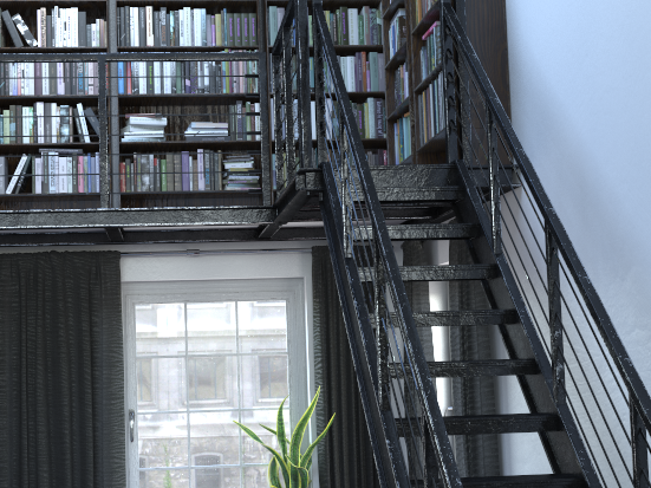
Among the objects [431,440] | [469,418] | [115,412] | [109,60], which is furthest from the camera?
[115,412]

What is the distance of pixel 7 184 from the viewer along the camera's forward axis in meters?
6.10

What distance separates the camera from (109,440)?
19.9 feet

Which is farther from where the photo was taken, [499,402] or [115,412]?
[115,412]

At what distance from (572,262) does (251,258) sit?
3.43m

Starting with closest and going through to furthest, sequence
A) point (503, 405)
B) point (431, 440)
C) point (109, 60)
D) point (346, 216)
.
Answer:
point (431, 440) → point (346, 216) → point (503, 405) → point (109, 60)

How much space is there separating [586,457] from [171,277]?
3.62 m

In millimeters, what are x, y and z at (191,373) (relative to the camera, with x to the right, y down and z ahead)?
(-829, 807, 6444)

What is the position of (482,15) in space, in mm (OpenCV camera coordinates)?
(684, -998, 4666)

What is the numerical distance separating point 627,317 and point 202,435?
11.5 feet

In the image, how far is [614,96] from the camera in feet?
11.8

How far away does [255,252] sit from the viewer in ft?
20.8

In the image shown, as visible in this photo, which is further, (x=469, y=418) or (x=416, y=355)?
(x=469, y=418)

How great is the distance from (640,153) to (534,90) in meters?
1.00

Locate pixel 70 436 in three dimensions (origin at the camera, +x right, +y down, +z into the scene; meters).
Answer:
(-1.50, 1.13, 6.04)

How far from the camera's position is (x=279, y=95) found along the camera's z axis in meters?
5.53

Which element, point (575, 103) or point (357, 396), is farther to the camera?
point (357, 396)

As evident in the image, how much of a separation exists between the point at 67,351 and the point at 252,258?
1248 millimetres

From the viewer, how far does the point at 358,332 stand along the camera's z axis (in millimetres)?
3686

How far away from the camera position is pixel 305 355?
654cm

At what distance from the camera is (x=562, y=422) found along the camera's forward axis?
3298mm

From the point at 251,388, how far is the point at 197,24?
2246 mm

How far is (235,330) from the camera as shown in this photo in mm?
6513
